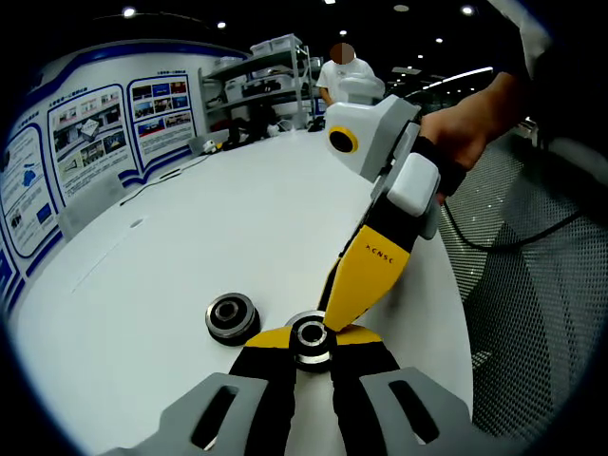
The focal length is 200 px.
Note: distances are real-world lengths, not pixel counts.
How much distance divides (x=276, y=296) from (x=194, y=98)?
2.859 meters

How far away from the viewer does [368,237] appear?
8.5cm

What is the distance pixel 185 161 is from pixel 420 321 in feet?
8.842

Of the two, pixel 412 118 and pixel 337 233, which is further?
pixel 337 233

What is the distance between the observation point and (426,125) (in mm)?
119

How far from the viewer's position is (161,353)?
11.6 cm

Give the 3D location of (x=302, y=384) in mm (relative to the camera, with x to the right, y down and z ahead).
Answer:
(-4, 97, 104)

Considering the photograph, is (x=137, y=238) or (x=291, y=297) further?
(x=137, y=238)

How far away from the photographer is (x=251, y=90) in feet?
6.319

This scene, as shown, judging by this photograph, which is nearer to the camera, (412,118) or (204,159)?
(412,118)

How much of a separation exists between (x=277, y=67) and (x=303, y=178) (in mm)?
3831

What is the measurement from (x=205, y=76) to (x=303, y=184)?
110.08 inches

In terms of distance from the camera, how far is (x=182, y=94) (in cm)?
167.3

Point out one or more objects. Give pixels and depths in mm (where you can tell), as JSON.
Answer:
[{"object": "metal wheel", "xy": [311, 338], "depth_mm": 119}, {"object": "person", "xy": [344, 71]}]

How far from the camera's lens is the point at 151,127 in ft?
4.814

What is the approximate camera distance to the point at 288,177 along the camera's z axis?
0.438m

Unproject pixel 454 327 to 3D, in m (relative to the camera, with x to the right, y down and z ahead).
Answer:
(0.116, 0.074, 0.116)

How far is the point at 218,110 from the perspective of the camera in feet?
7.546
